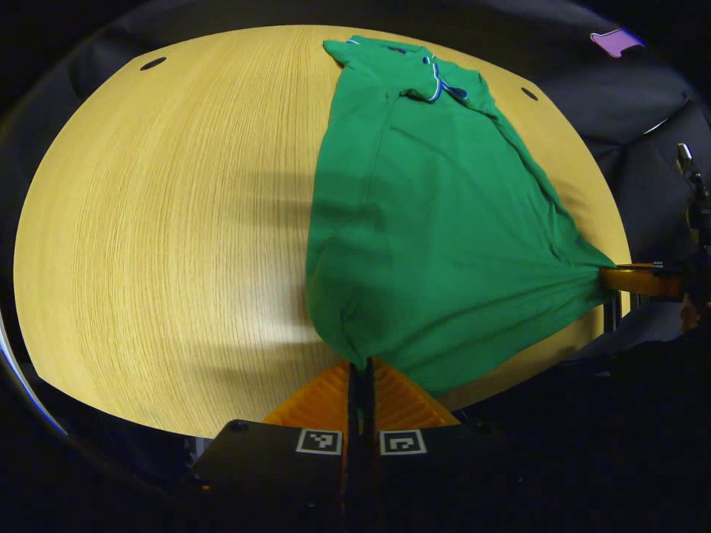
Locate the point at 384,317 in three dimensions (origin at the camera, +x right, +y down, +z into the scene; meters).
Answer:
(0.022, 0.043, 0.173)

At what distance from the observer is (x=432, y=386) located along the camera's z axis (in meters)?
0.179

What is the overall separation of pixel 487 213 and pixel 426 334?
0.157 m

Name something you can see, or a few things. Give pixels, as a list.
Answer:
- round wooden table [159, 221]
- green shirt [441, 221]

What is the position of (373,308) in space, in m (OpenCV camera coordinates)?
(0.014, 0.036, 0.174)

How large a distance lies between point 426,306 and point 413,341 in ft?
0.112

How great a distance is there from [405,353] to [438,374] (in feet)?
0.146

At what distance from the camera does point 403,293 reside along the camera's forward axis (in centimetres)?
17.5

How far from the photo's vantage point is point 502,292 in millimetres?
201

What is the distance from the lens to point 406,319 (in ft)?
0.570

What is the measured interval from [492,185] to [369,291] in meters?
0.208

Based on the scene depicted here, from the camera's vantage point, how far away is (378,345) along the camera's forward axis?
0.168 meters

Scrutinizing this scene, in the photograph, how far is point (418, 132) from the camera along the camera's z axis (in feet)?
0.734

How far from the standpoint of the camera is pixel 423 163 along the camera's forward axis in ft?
0.698

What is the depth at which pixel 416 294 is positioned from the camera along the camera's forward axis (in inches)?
6.87
